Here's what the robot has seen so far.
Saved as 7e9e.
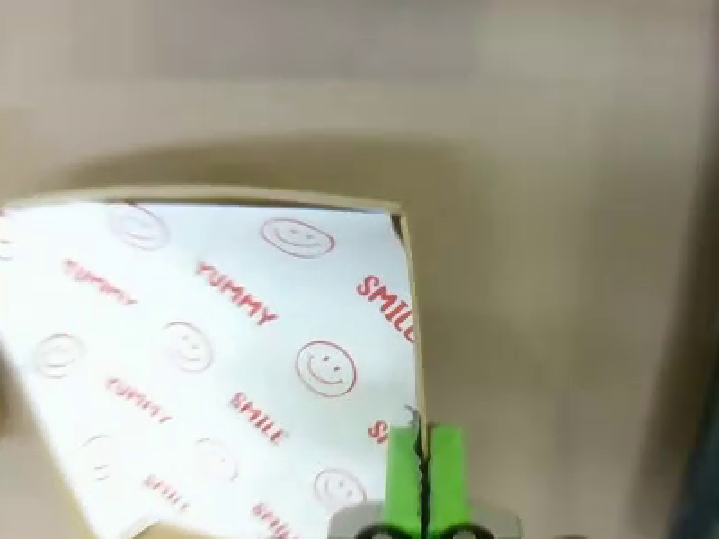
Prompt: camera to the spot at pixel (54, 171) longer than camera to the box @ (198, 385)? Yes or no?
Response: Yes

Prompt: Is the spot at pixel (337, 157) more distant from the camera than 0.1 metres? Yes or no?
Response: Yes

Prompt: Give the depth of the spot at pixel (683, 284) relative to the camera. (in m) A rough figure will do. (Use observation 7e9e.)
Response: 0.19 metres

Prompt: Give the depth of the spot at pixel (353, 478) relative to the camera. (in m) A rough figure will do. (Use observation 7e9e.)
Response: 0.18 metres

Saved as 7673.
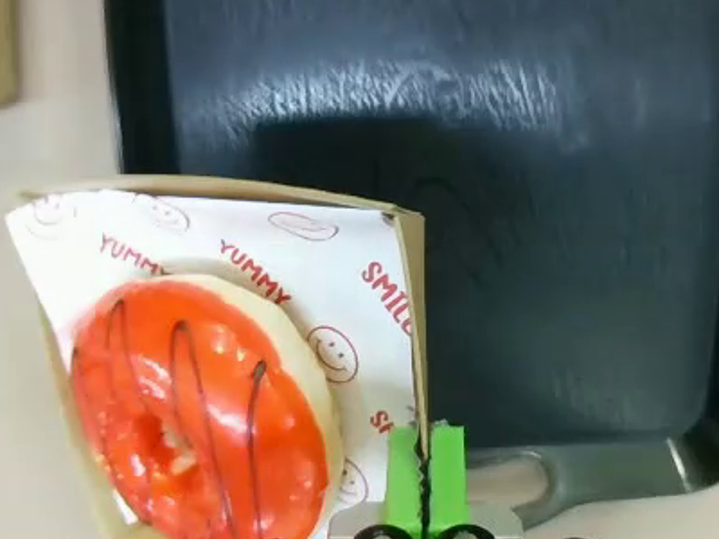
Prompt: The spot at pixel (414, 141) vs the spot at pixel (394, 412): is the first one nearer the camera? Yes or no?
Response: No

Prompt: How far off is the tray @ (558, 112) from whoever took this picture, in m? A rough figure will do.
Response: 0.27 metres

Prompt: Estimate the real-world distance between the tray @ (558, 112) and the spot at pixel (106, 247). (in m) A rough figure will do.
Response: 0.19 metres

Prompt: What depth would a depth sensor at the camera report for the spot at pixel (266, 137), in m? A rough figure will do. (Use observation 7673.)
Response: 0.29 metres

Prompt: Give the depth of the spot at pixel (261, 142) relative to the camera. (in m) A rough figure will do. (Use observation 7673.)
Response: 0.29 metres

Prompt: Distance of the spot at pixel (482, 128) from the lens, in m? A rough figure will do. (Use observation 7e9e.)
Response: 0.18 metres

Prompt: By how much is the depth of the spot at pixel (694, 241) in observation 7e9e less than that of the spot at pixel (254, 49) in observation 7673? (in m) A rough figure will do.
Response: 0.09 metres

